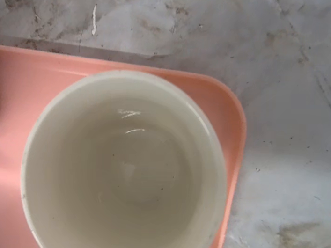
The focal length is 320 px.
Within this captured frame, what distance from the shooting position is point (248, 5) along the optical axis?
0.23m

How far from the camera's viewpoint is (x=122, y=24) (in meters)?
0.23

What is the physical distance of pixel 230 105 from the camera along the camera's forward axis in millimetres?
218

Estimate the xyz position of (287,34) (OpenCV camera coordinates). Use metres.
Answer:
(0.074, -0.051, 0.231)

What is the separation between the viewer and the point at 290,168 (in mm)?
225

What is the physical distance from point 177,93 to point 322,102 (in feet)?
0.48

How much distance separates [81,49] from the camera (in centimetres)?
23.3

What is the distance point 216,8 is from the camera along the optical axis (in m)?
0.23

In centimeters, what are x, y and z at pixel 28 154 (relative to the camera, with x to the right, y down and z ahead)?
(-5.2, 1.0, 11.2)

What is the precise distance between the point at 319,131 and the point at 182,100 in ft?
0.47

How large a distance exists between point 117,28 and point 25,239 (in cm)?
16.4

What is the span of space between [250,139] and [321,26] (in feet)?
0.25

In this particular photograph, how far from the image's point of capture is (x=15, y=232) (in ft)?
0.73

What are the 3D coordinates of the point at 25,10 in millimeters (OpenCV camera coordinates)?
(-106, -79, 236)

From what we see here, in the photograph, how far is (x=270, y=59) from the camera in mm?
230

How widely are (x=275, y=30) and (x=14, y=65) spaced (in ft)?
0.60

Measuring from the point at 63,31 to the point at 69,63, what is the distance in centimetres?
2.6

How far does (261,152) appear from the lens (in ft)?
0.74
